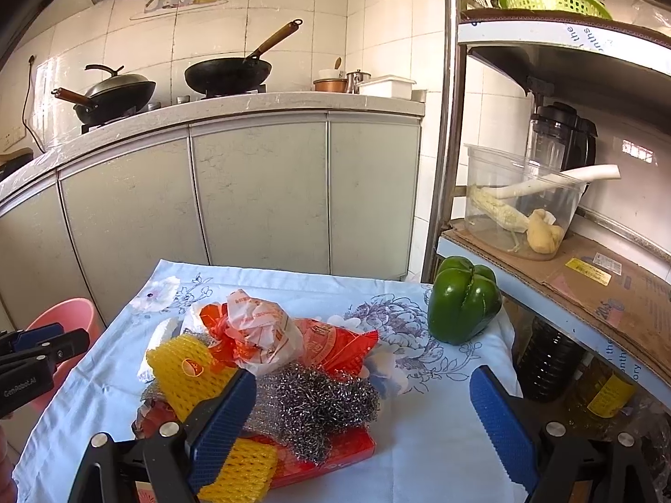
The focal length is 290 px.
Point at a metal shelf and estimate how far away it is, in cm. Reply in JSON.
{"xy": [593, 300], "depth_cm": 31.2}
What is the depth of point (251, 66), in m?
0.64
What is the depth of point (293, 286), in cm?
37.0
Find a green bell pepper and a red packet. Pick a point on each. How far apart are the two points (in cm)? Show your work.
Green bell pepper: pixel (463, 300), depth ≈ 26.6 cm
Red packet: pixel (334, 344), depth ≈ 24.8 cm
Difference across the image ≈ 12.9 cm
Depth difference = 26.6 − 24.8 = 1.8 cm
Distance = √(difference across the image² + depth difference²) = √(12.9² + 1.8²) = 13.0 cm
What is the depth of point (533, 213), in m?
0.44
